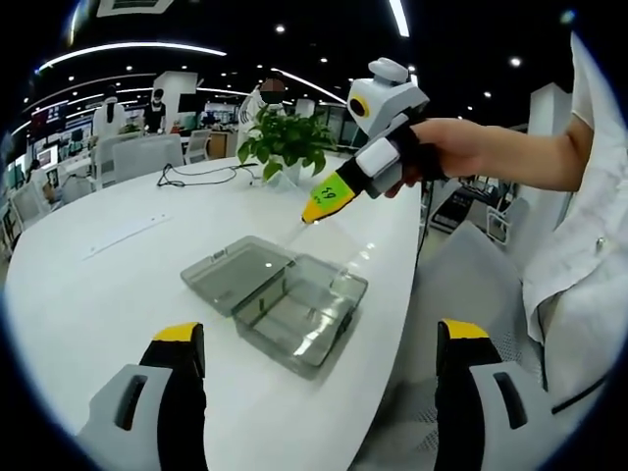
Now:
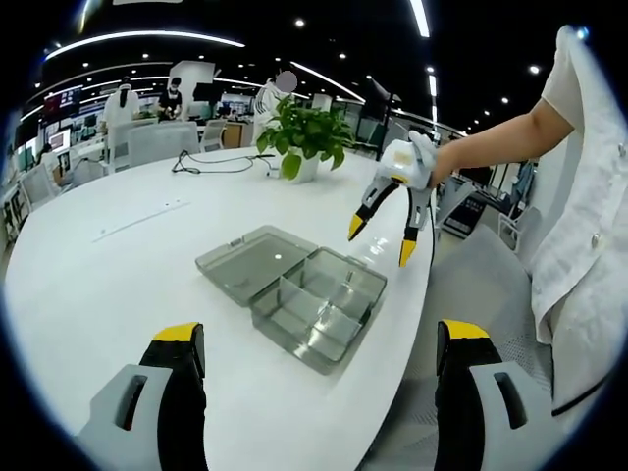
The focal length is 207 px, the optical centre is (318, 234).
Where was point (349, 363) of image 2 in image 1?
[333, 368]
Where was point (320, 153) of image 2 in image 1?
[301, 159]
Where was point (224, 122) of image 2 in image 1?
[208, 132]
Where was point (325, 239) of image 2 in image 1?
[306, 246]
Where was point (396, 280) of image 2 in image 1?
[378, 283]
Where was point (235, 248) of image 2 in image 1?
[219, 260]
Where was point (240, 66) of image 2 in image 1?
[223, 74]
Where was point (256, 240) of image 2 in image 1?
[238, 251]
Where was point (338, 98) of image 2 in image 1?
[320, 102]
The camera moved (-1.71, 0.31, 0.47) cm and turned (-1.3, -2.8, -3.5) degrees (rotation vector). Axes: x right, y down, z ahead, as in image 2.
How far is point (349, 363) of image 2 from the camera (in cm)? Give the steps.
Same point in image 1: (333, 368)
Lens distortion: too large to triangulate
Depth ≈ 20.4 cm
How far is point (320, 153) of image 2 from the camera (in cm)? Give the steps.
Same point in image 1: (301, 159)
Lens distortion: small
Without the rotation = (301, 159) rotated by (1.3, 2.8, 3.5) degrees = (316, 153)
Disparity in x = 316 - 320 = -4 px, too small to triangulate
Depth ≈ 72.3 cm
